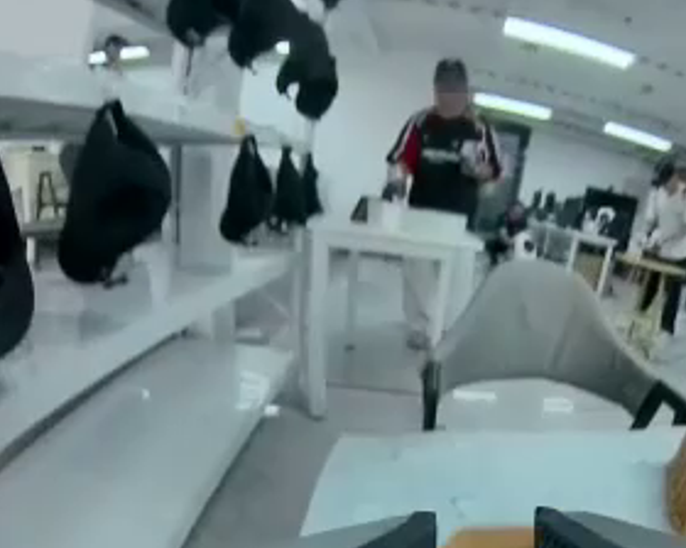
> Work out how far the spot at (336, 519) is from the camera's viewpoint.
10.3 inches
> Between the spot at (226, 277) and the spot at (491, 165), which is at greater depth?
the spot at (491, 165)
> Give me the range from the camera to the spot at (371, 316).
106.5 inches
> Assess if the spot at (207, 346) is at a larger distance from the camera than the spot at (253, 272). Yes or no?
yes
